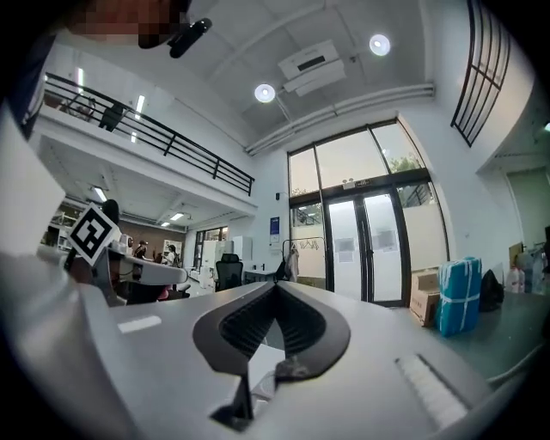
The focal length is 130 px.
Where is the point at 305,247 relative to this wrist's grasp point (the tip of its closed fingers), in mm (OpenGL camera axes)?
(655, -599, -2813)

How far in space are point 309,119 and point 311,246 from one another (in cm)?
333.0

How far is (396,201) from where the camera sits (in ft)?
6.72

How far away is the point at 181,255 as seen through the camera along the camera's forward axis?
5436 millimetres

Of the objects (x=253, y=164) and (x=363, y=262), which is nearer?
(x=363, y=262)

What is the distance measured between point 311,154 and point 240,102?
8.981ft

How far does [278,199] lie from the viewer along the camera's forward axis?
3.42 meters

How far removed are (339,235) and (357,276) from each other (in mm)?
913

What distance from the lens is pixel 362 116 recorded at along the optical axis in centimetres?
245.6

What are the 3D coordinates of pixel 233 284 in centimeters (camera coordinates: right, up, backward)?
(-78.5, -116.5, -211.7)

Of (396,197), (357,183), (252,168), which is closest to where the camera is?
(396,197)

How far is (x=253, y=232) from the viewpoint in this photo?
363.8 centimetres

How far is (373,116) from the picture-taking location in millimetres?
2366

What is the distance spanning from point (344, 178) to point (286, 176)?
156.8 centimetres

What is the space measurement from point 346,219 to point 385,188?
1067 millimetres

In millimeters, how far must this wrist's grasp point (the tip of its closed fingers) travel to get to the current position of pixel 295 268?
2755

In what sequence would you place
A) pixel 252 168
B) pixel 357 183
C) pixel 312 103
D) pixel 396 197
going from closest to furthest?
pixel 396 197 → pixel 357 183 → pixel 312 103 → pixel 252 168

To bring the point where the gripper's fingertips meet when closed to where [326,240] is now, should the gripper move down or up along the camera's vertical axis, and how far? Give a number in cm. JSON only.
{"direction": "down", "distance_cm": 41.2}

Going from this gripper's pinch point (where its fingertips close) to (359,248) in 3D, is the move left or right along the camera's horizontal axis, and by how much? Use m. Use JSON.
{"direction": "right", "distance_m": 1.655}

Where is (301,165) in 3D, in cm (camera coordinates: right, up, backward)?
(69.6, 155.8, -360.7)

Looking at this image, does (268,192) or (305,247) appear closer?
(305,247)

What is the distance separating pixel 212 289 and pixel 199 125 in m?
5.05

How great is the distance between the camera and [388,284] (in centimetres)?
184.5

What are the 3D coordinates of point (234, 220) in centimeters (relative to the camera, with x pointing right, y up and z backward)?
(-144.9, -5.5, -424.8)

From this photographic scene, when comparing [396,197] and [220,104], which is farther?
[220,104]

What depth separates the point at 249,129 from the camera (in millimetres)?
4035

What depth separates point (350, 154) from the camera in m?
2.82
